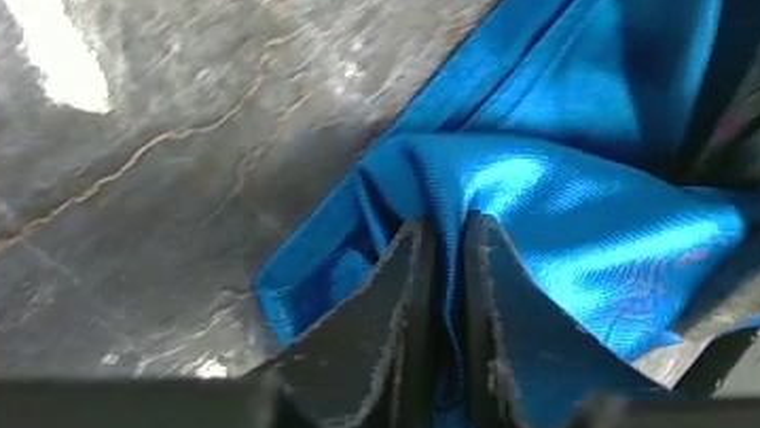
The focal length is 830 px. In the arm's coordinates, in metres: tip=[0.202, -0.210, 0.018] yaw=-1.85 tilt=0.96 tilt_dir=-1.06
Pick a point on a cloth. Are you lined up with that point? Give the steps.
Cloth: at (547, 128)
Spot straight below the gripper: (394, 215)
Gap right in the image: about 0.042 m
Gap up in the image: about 0.010 m
Image right, in the arm's axes = (cos(yaw), sin(yaw)) = (cos(-1.85), sin(-1.85)) = (-0.276, -0.961)
Image up, in the arm's axes = (-sin(yaw), cos(yaw)) = (0.961, -0.276)
Move = gap right * image right + gap up * image up = 0.042 * (-0.276, -0.961) + 0.010 * (0.961, -0.276) = (-0.002, -0.043) m
Goal = tip + move = (0.202, -0.210) + (-0.002, -0.043) = (0.200, -0.253) m
Distance to move = sqrt((-0.002)^2 + (-0.043)^2) = 0.043 m
Lined up (within 0.02 m)? 0.043 >= 0.02, so no
